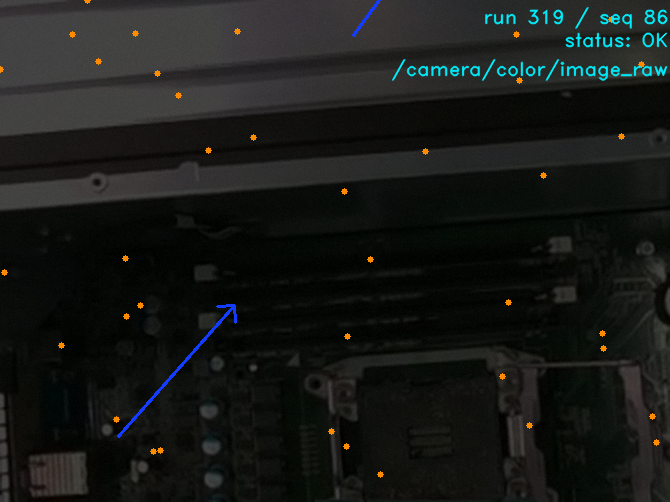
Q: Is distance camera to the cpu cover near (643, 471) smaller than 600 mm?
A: yes
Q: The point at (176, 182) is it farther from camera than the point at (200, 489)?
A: no
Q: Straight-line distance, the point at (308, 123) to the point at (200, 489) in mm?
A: roughly 199 mm
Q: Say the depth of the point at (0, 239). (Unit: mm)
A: roughly 254 mm
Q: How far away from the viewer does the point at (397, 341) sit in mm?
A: roughly 332 mm
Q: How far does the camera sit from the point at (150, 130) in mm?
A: roughly 196 mm
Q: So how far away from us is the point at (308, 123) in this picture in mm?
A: roughly 192 mm
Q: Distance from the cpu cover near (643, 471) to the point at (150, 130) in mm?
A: roughly 246 mm
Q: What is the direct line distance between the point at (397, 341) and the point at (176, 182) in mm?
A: roughly 162 mm
